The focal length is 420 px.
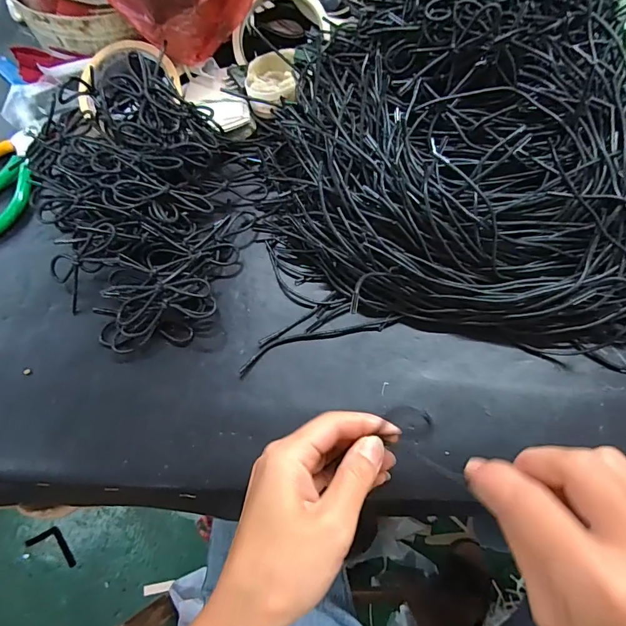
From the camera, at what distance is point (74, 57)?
15.73 inches

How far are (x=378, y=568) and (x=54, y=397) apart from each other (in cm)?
77.6

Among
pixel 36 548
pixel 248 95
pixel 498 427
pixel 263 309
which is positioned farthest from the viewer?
pixel 36 548

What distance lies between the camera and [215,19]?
368mm

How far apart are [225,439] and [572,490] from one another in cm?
20.3

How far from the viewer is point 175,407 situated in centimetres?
29.6

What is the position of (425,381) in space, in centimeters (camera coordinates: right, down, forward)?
(8.0, 4.9, 29.5)

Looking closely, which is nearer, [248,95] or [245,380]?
[245,380]

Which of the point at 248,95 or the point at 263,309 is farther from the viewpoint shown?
the point at 248,95

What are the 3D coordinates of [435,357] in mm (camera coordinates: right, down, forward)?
(89, 32, 302)

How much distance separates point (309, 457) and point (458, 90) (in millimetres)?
294

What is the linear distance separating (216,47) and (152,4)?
64mm

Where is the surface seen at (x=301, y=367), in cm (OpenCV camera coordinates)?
(-0.8, 4.0, 30.2)

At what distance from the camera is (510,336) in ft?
0.968

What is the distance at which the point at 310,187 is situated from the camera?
319 millimetres

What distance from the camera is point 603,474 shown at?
17.1 centimetres

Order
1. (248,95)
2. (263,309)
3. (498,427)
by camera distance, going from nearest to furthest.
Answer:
(498,427)
(263,309)
(248,95)

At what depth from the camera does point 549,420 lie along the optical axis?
0.924ft

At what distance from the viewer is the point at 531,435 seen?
27.8 cm

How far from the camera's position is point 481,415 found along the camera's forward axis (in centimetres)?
28.4

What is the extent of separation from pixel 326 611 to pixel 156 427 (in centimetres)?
21.7

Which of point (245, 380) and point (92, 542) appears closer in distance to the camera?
point (245, 380)

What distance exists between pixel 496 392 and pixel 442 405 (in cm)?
4.0
